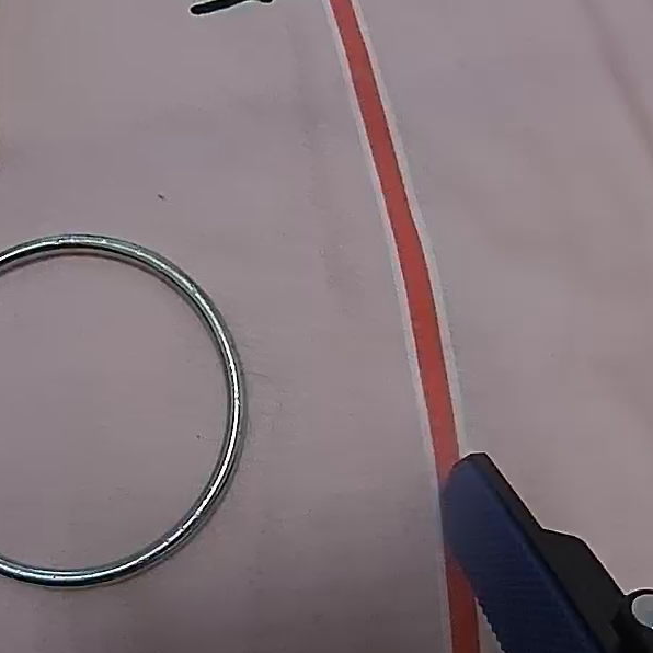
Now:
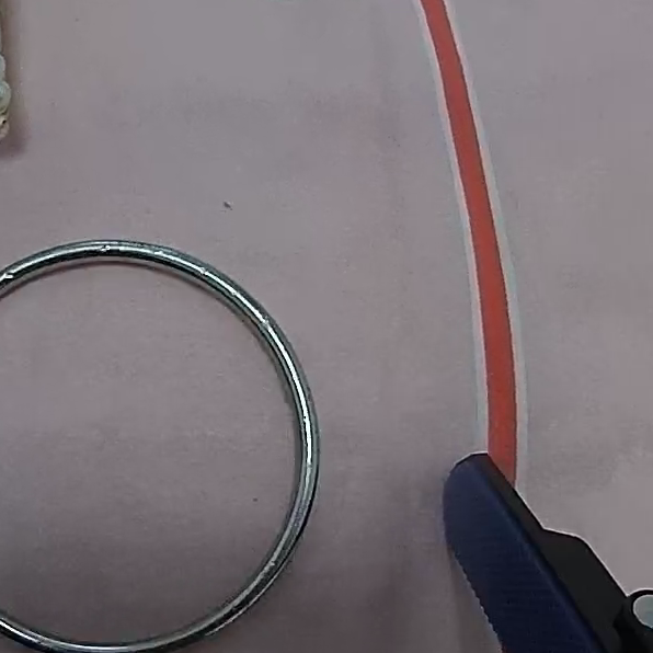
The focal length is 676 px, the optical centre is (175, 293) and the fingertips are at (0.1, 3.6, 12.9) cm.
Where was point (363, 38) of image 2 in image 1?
[280, 42]
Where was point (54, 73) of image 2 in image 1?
[18, 103]
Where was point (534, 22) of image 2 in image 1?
[441, 6]
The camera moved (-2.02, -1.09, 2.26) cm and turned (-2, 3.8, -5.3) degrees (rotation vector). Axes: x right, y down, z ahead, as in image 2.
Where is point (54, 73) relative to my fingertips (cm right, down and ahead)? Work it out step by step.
Same point in image 1: (18, 103)
Lens distortion: small
With the camera's turn undone = (18, 103) rotated by (2, -3.8, 5.3) degrees = (-12, 58)
Shift in x = -12 - 54 = -66 px
Pixels from centre = -12 - 175 = -187 px
Depth = (focal length * move right - pixels from centre * move ahead) / shift = (676 * (-2.02) - (-187) * 2.26) / (-66) = (-1365.52 - (-422.62)) / (-66) = -942.9 / (-66) = 14.3 cm
Right of the camera ≈ -2.7 cm
Down from the camera ≈ -4.9 cm
From the fingertips = (right, down, depth) - fingertips = (-2.7, -4.9, 14.3) - (0.1, 3.6, 12.9) = (-2.8, -8.5, 1.4) cm
Between the fingers? no
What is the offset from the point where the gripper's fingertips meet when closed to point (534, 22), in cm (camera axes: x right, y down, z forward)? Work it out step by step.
Same point in image 1: (441, 6)
Lens distortion: too large to triangulate
Depth by eye ≈ 14.1 cm
Right of the camera ≈ 8.9 cm
Down from the camera ≈ -6.7 cm
From the fingertips = (right, down, depth) - fingertips = (8.9, -6.7, 14.1) - (0.1, 3.6, 12.9) = (8.8, -10.3, 1.2) cm
Between the fingers? no
